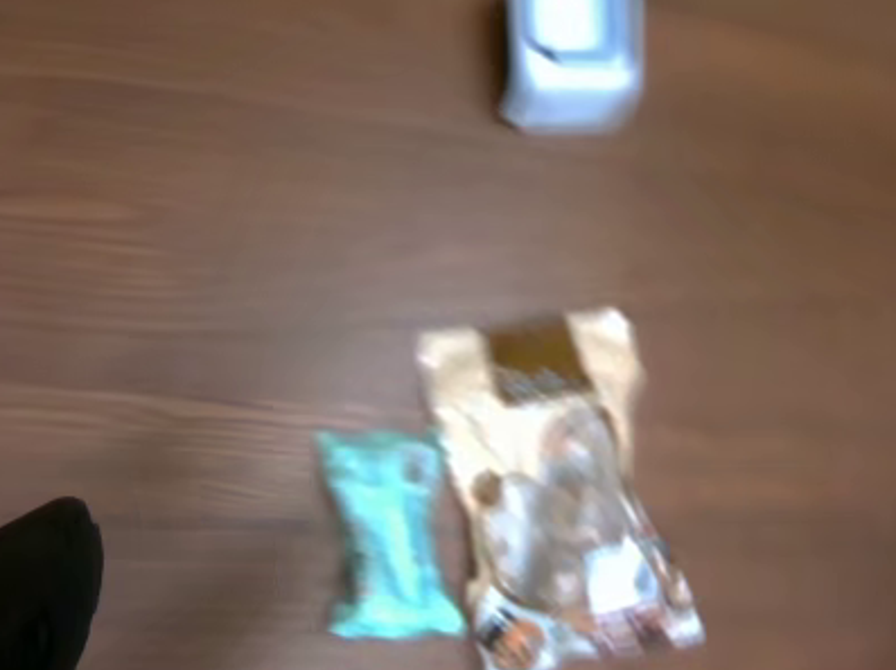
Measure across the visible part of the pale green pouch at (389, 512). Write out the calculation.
Actual span ≈ 12.2 cm
Endpoints: (385, 432), (397, 637)
Apparent span = √((397 − 385)² + (637 − 432)²) = 205 px
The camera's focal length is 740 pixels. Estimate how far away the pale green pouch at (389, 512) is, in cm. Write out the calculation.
Depth = focal length × actual span ÷ apparent span = 740 × 12.2 ÷ 205 = 44.0 cm
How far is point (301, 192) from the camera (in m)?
0.51
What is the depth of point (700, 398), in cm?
56.4
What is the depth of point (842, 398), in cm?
60.2
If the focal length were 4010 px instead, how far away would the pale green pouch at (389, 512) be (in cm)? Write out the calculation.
Depth = focal length × actual span ÷ apparent span = 4010 × 12.2 ÷ 205 = 238.6 cm
